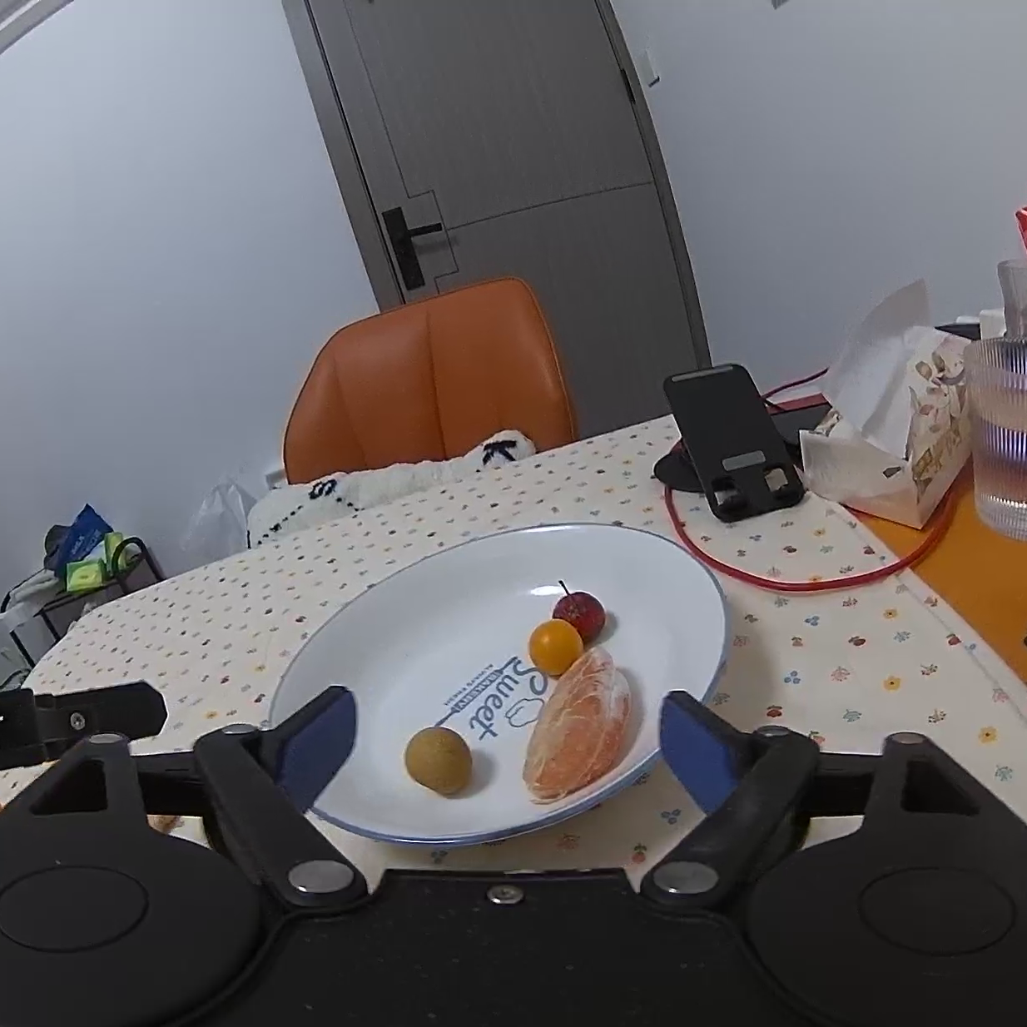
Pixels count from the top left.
To pick up the yellow-brown round fruit @ <438, 761>, how wide is it across?
Answer:
~1.1 inches
Which sits closer to the camera, the small red fruit @ <581, 610> or the peeled citrus segment @ <581, 722>, in this frame?
Answer:
the peeled citrus segment
What's the range from the camera to the small orange fruit @ <553, 644>?
Answer:
~10.8 inches
